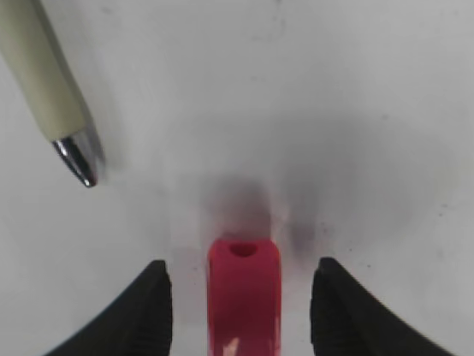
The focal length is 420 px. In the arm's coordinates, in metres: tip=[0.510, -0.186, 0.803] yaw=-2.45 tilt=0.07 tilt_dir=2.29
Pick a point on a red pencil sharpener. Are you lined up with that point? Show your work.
Red pencil sharpener: pixel (242, 329)
Going straight down, the gripper lands at: (239, 271)
Error right in the image ~ 0.000 m
Error up in the image ~ -0.004 m
Image right, in the arm's axes = (cos(yaw), sin(yaw)) = (cos(-2.45), sin(-2.45)) = (-0.770, -0.638)
Image up, in the arm's axes = (-sin(yaw), cos(yaw)) = (0.638, -0.770)
Move = error right * image right + error up * image up = 0.000 * (-0.770, -0.638) + (-0.004) * (0.638, -0.770) = (-0.003, 0.003) m
New position = tip + move = (0.510, -0.186) + (-0.003, 0.003) = (0.507, -0.183) m
Distance to move = sqrt((-0.003)**2 + 0.003**2) = 0.004 m
Lined up (within 0.02 m)? 0.004 < 0.02, so yes
